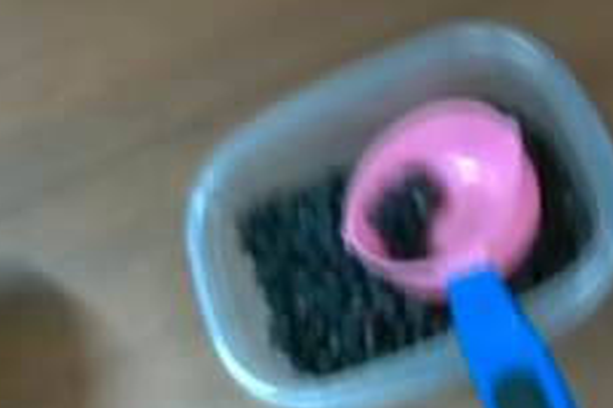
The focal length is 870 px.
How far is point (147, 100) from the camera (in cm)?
47.5
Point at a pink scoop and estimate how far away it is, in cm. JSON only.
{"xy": [454, 140], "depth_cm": 35.3}
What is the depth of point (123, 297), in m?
0.44
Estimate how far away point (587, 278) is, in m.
0.29
